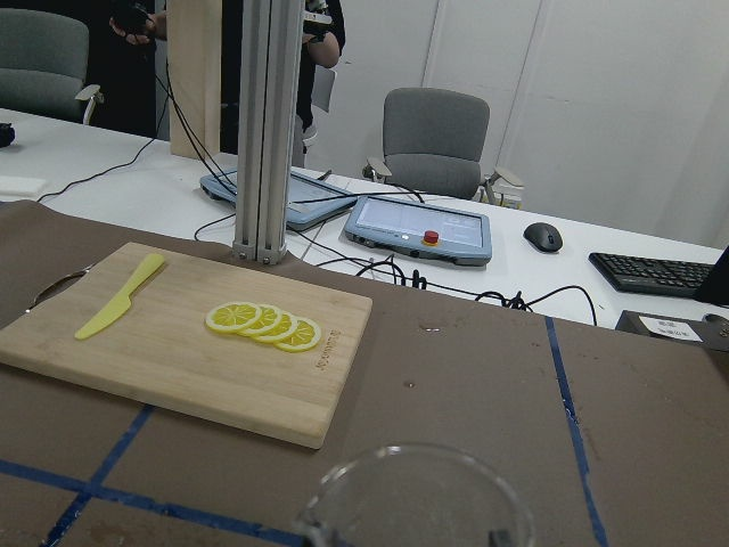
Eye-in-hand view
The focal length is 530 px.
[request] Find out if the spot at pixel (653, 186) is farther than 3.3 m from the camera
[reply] Nope
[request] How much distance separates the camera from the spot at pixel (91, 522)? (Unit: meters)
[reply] Maybe 0.37 m.
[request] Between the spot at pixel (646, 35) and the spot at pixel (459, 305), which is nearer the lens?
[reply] That would be the spot at pixel (459, 305).
